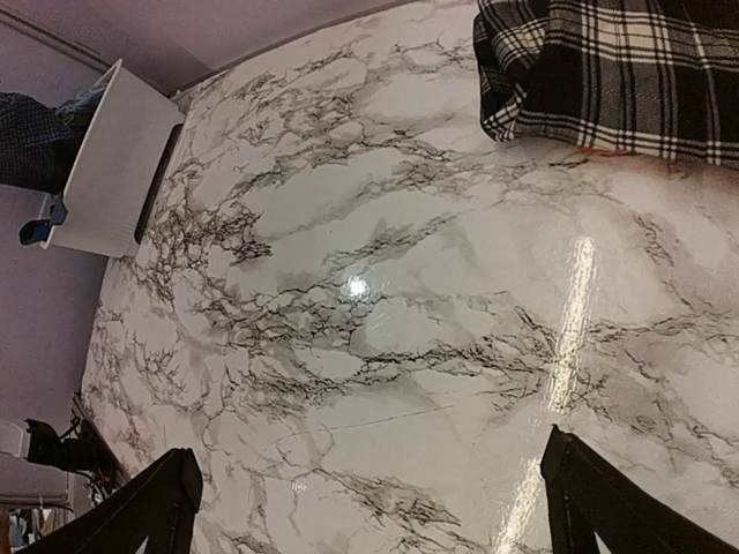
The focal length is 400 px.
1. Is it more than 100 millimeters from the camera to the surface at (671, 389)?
yep
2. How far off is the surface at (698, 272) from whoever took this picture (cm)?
18.6 centimeters
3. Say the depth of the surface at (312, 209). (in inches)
15.3 inches
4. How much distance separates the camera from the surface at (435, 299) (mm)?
290 millimeters
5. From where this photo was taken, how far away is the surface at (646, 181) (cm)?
21.6 centimeters
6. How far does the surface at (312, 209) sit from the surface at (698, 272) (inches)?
13.2 inches
